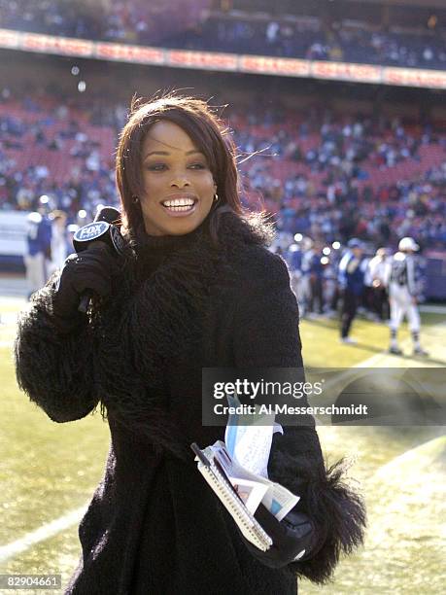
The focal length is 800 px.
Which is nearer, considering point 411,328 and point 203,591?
point 203,591

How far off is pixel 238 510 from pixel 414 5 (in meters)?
30.2

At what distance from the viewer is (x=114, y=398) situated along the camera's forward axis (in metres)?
1.57

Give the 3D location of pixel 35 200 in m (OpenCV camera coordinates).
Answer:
(-4.96, -2.56, 21.08)

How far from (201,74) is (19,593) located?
26318 mm

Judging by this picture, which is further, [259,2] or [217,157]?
[259,2]

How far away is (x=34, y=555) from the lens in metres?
3.50

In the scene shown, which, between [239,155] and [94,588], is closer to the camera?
[94,588]

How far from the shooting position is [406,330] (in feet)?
43.5

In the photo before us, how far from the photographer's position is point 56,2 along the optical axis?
28062mm

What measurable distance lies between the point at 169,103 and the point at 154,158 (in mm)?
116

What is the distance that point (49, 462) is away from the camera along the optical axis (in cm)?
491

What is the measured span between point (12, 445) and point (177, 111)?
4.06m

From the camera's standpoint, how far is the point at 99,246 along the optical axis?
1647 millimetres

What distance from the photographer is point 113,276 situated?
65.1 inches

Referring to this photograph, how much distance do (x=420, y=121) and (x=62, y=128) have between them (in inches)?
493

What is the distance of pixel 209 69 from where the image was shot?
1059 inches

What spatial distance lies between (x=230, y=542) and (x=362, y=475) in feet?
11.4

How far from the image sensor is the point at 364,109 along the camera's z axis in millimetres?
28531

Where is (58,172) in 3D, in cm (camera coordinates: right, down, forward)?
(-498, -379, 2420)

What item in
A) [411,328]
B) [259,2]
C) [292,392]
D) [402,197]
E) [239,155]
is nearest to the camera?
[292,392]

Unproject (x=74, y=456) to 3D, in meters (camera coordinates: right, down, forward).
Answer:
(-0.94, 1.01, 5.06)

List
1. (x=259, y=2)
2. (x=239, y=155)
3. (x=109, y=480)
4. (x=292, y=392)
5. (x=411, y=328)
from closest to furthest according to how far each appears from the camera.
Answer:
1. (x=292, y=392)
2. (x=109, y=480)
3. (x=239, y=155)
4. (x=411, y=328)
5. (x=259, y=2)
